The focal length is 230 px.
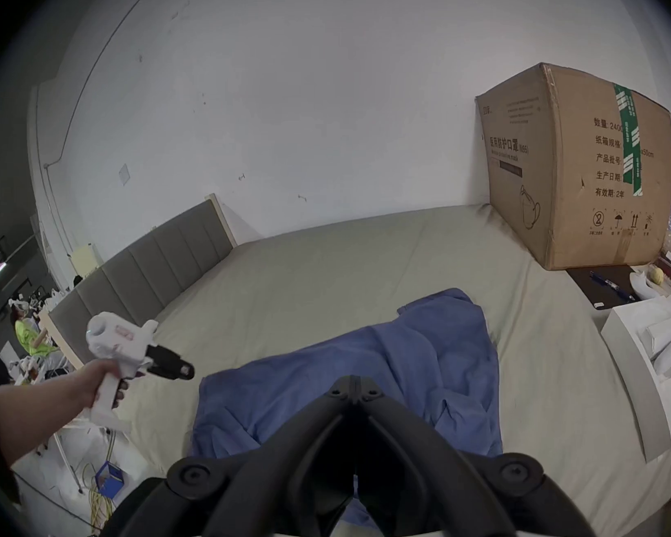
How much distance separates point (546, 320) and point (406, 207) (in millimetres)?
847

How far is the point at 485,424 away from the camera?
20.7 cm

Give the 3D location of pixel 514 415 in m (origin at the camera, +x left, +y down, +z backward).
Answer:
(-0.242, 0.198, -0.208)

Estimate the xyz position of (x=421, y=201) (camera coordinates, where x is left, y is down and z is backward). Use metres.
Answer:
(-0.403, -0.320, -1.019)

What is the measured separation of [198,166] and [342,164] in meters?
0.956

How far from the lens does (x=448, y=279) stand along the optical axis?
0.515 meters

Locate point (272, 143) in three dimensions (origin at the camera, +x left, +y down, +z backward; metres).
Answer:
(0.332, -0.648, -1.074)

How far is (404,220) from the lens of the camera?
0.935 m

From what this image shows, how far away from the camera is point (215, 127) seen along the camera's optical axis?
3.575 feet

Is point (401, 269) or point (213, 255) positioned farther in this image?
point (213, 255)

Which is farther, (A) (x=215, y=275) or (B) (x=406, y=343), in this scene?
(A) (x=215, y=275)

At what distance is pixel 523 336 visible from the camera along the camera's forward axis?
30.6 cm

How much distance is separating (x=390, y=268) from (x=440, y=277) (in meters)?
0.149

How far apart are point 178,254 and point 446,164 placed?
1.380 meters

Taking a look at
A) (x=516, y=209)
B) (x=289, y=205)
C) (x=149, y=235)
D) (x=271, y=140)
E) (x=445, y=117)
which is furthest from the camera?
(x=289, y=205)

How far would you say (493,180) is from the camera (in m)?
0.786

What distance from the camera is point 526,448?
0.530 feet

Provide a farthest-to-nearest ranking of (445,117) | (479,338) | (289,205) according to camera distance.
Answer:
(289,205) > (445,117) > (479,338)

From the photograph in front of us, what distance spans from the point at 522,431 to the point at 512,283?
1.123 ft

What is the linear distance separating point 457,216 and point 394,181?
336 millimetres

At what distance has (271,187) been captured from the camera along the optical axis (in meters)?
1.207

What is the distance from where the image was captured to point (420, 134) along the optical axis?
86.2cm
